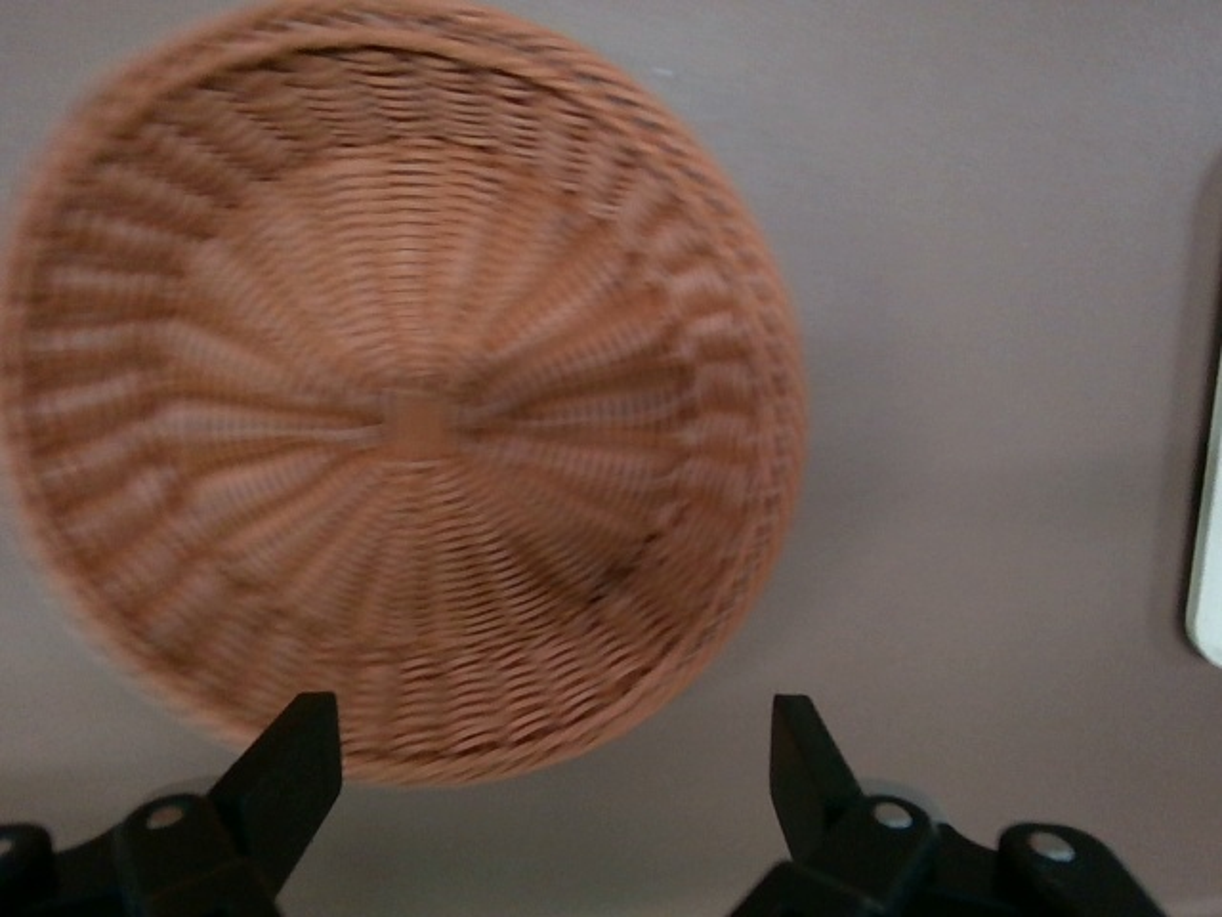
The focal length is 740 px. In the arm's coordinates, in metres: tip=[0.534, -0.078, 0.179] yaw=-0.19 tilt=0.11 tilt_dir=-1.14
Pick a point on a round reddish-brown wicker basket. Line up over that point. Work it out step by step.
Round reddish-brown wicker basket: at (405, 411)
Going straight down, the gripper lands at: (562, 493)
Offset right in the image ≈ -0.064 m
Offset up in the image ≈ 0.039 m
Image right, in the arm's axes = (cos(yaw), sin(yaw)) = (cos(-0.19), sin(-0.19)) = (0.982, -0.189)
Image up, in the arm's axes = (-sin(yaw), cos(yaw)) = (0.189, 0.982)
Move = offset right * image right + offset up * image up = -0.064 * (0.982, -0.189) + 0.039 * (0.189, 0.982) = (-0.055, 0.050) m
Target = tip + move = (0.534, -0.078) + (-0.055, 0.050) = (0.479, -0.028) m
Length of the move = sqrt((-0.055)^2 + 0.050^2) = 0.074 m
Lined up before moving (within 0.02 m)? 0.074 >= 0.02, so no
